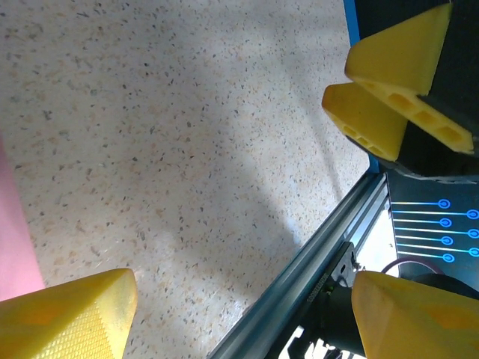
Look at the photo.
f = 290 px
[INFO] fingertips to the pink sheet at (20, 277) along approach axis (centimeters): 2.1
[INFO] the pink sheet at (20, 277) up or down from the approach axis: down
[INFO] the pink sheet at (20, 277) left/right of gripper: left
